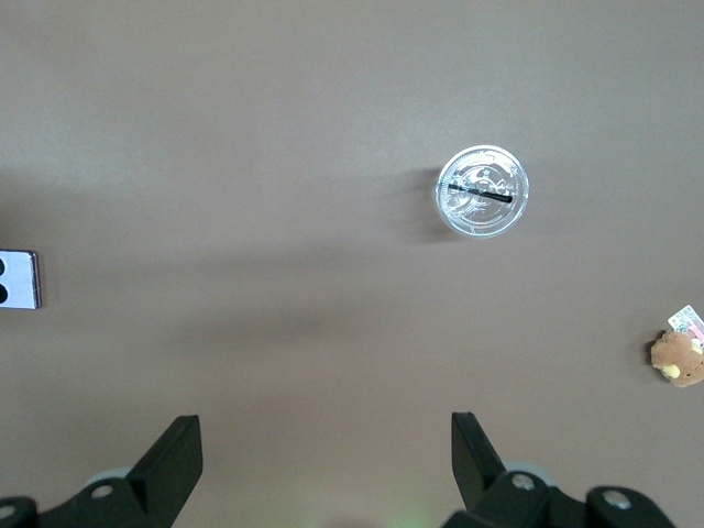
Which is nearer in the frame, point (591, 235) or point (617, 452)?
point (591, 235)

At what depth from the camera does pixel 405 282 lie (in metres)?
0.61

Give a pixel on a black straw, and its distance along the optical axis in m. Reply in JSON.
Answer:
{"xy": [482, 193], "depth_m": 0.441}

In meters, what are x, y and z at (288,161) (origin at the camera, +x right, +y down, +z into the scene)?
(-0.091, -0.144, 0.586)

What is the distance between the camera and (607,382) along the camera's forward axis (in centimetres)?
63.0

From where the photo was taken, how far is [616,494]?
97 millimetres

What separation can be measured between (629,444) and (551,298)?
270 millimetres

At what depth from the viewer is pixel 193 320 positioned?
0.63 meters

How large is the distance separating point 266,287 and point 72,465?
1.474ft

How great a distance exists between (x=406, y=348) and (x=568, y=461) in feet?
1.03

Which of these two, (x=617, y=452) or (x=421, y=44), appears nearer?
(x=421, y=44)

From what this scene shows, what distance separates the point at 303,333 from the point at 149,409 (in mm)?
278

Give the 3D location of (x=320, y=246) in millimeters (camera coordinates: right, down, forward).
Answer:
(-49, -27, 607)

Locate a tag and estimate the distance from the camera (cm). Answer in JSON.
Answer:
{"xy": [688, 321], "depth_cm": 60.7}

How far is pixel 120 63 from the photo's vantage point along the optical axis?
569 mm

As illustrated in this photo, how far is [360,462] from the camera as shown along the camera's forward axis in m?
0.67

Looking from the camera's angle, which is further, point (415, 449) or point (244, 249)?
point (415, 449)

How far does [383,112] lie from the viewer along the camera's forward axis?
57.0 cm

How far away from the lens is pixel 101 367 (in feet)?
2.14
